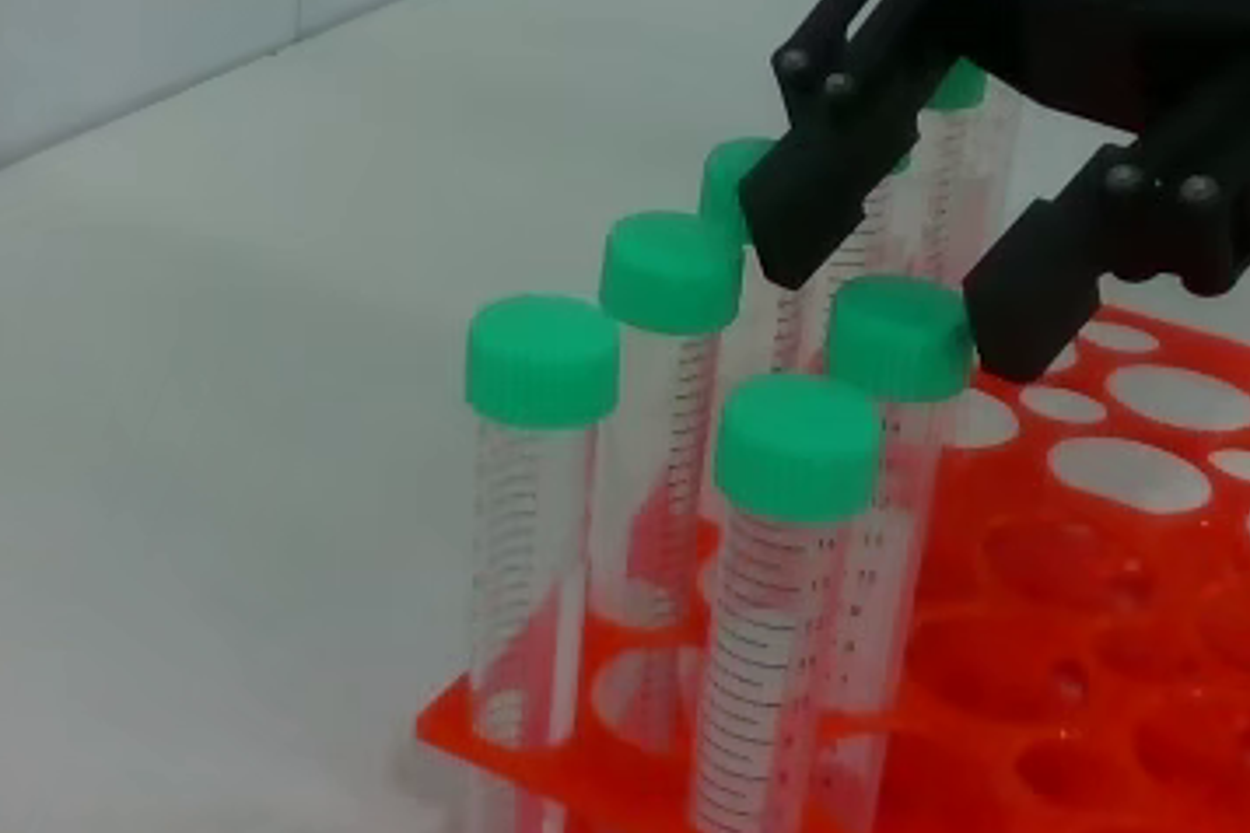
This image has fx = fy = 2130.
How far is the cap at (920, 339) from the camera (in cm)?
29.8
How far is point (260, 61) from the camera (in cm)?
69.8
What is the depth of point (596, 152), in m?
0.650
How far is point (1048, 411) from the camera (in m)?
0.423
